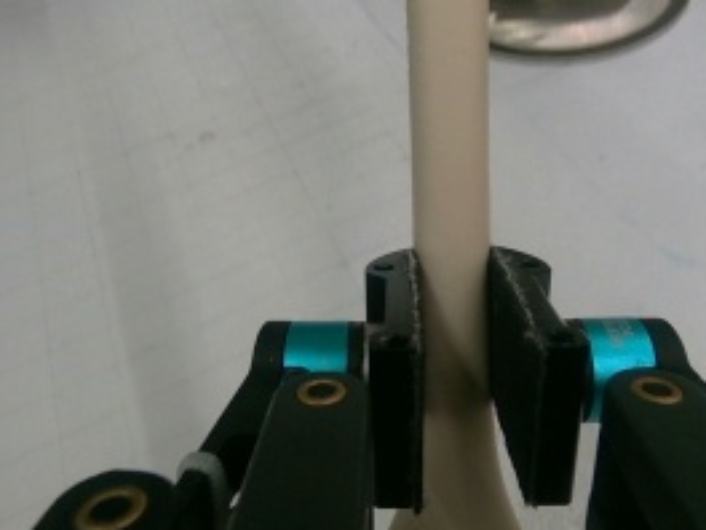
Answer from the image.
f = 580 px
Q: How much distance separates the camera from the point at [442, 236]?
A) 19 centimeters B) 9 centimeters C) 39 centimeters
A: B
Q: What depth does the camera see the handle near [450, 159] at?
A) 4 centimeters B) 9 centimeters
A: B
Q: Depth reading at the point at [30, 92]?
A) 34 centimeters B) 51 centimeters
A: A
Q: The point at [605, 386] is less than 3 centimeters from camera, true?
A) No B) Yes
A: A
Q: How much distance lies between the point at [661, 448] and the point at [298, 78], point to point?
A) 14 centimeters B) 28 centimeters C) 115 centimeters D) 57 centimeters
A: B
